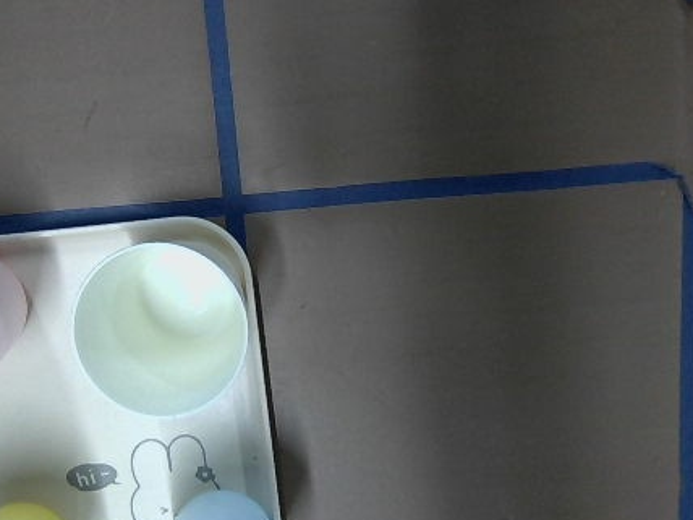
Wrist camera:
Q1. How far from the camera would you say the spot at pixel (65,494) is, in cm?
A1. 41.5 cm

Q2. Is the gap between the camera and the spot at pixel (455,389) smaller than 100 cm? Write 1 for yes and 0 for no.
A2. 1

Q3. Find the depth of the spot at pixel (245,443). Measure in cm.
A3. 41.6 cm

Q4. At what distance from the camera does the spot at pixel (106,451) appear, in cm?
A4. 41.3 cm

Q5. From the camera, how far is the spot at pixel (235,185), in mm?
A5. 393 mm

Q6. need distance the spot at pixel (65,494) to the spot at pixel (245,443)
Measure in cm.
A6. 10.7 cm

